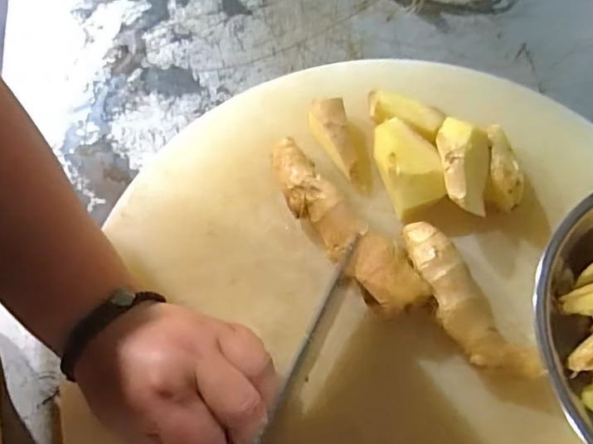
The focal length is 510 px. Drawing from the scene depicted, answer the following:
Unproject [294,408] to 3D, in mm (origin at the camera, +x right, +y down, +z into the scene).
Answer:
(-2, 108, 295)

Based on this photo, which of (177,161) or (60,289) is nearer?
(60,289)

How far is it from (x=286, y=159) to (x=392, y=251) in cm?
9.4

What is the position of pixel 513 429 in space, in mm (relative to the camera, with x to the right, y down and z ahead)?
(126, 120, 301)

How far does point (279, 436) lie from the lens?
11.45 inches

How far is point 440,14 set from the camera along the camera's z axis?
18.61 inches

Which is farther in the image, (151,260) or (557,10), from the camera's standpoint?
(557,10)

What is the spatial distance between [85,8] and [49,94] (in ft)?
0.322

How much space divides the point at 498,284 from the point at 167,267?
0.712 feet

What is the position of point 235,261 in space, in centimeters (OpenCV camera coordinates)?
(-4.1, 2.6, 34.2)

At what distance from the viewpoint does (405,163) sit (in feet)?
1.095

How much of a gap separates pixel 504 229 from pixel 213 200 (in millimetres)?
199

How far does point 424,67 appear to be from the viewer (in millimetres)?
389

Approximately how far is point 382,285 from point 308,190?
0.251 feet

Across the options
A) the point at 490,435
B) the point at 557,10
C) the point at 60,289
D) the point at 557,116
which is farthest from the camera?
the point at 557,10

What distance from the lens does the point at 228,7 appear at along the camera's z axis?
1.574ft

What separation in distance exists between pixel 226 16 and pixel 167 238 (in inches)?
9.50

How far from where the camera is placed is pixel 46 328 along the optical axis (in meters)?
0.274

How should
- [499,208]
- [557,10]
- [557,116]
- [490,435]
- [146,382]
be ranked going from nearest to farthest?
[146,382]
[490,435]
[499,208]
[557,116]
[557,10]

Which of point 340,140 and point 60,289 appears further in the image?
point 340,140

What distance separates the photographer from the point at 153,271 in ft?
1.106

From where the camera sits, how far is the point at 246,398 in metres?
0.250

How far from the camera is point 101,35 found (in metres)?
0.473
